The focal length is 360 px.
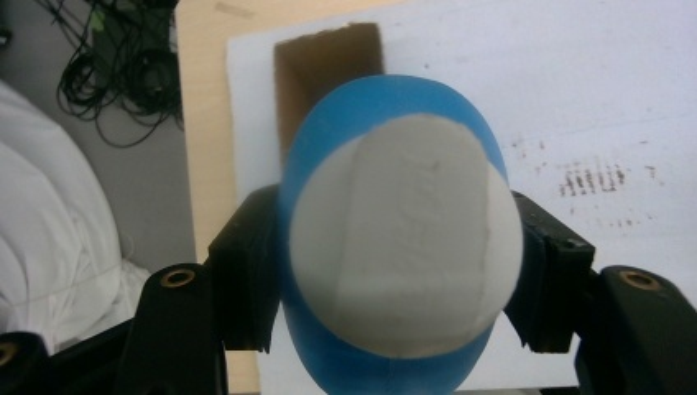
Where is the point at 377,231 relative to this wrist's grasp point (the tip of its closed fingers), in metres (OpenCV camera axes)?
(-0.004, -0.001, -0.047)

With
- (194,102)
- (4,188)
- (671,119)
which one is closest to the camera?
(671,119)

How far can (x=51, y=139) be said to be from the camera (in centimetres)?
125.7

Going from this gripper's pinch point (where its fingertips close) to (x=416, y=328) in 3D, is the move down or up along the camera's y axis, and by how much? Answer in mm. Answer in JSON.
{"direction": "down", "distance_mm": 17}

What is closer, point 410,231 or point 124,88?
point 410,231

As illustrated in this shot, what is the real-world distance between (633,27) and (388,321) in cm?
53.6

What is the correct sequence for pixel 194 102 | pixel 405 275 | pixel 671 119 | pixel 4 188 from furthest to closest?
pixel 4 188 → pixel 194 102 → pixel 671 119 → pixel 405 275

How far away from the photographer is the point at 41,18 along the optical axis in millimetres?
1368

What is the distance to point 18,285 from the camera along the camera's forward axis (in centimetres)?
120.1

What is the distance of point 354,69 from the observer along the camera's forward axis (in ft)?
1.283

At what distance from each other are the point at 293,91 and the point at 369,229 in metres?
0.326

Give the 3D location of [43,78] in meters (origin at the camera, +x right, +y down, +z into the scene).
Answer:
(-1.172, -0.459, 1.359)

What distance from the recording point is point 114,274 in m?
1.204

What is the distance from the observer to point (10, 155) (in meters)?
1.196

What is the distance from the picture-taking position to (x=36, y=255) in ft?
3.929

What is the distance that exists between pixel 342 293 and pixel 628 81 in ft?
1.674

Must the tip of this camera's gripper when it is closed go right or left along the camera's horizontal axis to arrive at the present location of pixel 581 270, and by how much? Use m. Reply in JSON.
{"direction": "right", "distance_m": 0.040}

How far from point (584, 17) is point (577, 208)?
0.764 feet

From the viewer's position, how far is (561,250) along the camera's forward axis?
0.074 m

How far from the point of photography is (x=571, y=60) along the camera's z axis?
0.432 m

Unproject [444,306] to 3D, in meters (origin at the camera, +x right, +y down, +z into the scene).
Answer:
(0.018, 0.020, 0.066)

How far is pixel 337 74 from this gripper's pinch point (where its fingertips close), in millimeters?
325

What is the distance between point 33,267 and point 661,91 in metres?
1.671

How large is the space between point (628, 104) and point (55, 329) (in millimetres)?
1639

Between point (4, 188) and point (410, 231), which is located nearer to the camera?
point (410, 231)

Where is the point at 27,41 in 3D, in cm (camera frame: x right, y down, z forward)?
(-125.2, -60.7, 138.2)
